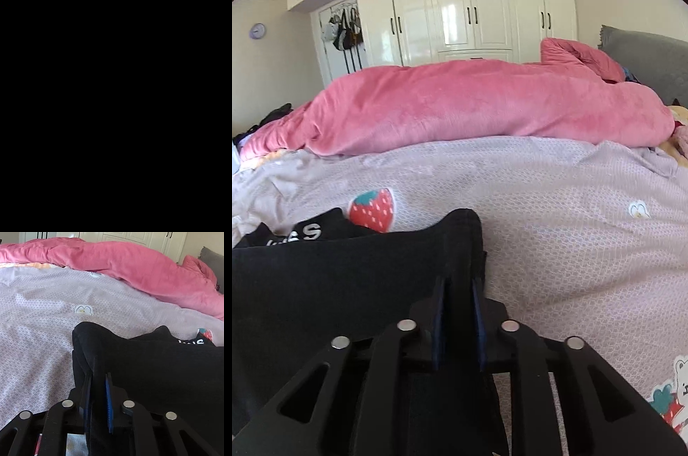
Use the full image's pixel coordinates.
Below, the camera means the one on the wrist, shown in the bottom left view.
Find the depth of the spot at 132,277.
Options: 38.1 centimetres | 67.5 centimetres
38.1 centimetres
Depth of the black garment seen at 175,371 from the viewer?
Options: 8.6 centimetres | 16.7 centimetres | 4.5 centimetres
16.7 centimetres
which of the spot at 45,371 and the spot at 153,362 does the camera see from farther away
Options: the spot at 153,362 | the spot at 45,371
the spot at 153,362
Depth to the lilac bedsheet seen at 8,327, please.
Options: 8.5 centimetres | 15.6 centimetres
15.6 centimetres
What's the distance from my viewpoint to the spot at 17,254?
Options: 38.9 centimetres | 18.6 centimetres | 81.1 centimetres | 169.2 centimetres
38.9 centimetres
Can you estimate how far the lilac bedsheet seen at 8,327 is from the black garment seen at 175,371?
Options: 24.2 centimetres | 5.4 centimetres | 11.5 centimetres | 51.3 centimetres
24.2 centimetres
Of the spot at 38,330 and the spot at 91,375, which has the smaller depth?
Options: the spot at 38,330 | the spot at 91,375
the spot at 91,375
